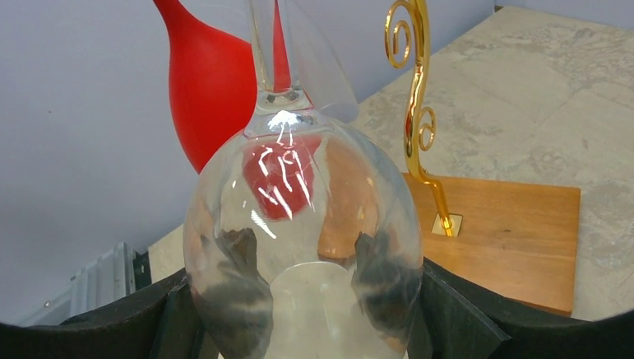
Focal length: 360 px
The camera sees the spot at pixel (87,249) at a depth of 21 in.
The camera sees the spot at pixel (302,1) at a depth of 19 in.
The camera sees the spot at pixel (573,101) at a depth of 16 in.
